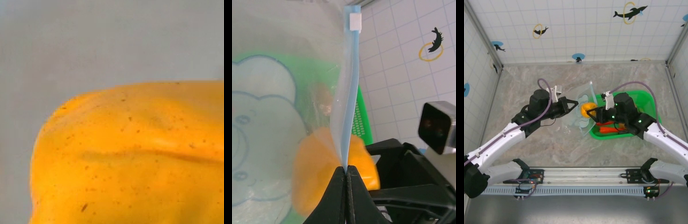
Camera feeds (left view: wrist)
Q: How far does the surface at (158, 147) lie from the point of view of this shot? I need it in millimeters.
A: Approximately 75 mm.
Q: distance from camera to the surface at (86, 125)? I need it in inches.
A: Estimated at 3.2 in.
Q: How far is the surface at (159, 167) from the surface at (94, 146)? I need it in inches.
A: Roughly 0.5 in in a straight line.
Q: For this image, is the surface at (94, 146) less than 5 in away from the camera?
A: yes
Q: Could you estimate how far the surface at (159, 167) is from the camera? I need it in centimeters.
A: About 7.3 cm from the camera.
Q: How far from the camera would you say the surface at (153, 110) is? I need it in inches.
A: Approximately 3.1 in.
